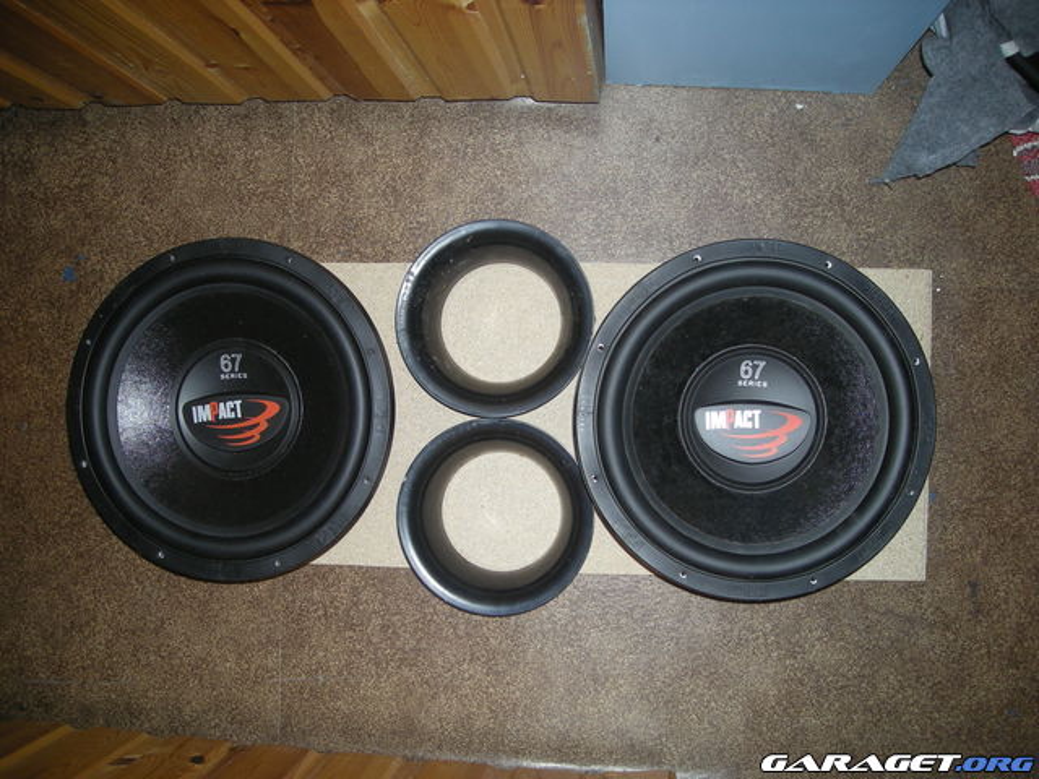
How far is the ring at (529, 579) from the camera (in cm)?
128.8
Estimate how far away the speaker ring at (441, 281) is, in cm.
129.2
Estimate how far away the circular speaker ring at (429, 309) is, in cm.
129.2
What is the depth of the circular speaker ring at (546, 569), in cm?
128.8
